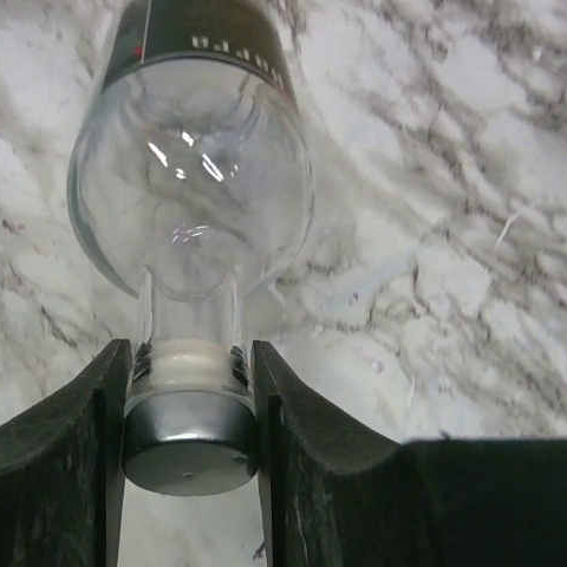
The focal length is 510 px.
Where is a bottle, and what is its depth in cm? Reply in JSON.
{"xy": [191, 194], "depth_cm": 17.4}
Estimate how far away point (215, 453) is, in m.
0.112
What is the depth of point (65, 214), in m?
0.298
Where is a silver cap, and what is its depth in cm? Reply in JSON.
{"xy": [191, 425], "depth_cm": 11.0}
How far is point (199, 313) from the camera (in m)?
0.148
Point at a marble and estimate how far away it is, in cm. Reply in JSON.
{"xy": [488, 306], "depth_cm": 26.7}
